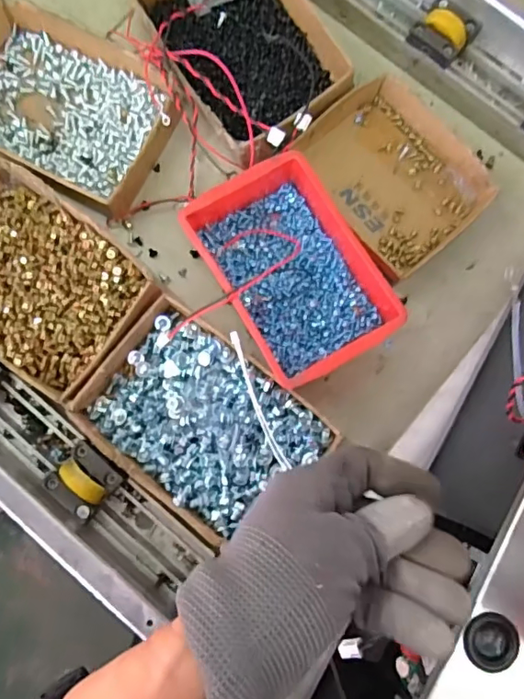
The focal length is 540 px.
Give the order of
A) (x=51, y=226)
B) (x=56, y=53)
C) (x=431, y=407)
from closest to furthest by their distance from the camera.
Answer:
(x=431, y=407) → (x=51, y=226) → (x=56, y=53)

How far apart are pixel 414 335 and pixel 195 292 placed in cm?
22.7

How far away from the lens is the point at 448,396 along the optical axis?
451 millimetres

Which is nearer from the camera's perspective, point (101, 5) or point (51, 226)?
point (51, 226)

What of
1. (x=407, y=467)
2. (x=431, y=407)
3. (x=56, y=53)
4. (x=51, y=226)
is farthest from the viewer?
(x=56, y=53)

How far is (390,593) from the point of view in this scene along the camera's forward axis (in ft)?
0.810

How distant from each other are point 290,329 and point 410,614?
31.8 centimetres

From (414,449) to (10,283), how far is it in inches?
15.54

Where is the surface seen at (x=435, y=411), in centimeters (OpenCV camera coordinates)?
(14.6, 5.2, 45.1)

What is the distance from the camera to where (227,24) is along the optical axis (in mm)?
567

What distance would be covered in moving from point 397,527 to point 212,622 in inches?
3.62

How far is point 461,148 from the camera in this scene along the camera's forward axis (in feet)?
1.758

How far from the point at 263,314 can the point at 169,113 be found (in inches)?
8.67

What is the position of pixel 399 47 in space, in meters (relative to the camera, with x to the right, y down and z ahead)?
(0.145, -0.318, 0.563)

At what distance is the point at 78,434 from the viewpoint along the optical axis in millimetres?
488

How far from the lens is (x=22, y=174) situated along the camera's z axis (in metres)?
0.520

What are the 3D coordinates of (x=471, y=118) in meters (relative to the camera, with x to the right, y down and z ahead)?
(0.220, -0.243, 0.563)

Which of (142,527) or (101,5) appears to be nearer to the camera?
(142,527)

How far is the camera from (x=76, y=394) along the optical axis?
0.484m

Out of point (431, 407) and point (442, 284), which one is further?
point (442, 284)

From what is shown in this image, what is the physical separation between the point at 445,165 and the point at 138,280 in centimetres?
33.4

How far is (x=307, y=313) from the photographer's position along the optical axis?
1.719ft

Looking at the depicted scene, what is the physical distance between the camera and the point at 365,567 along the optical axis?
0.225 metres
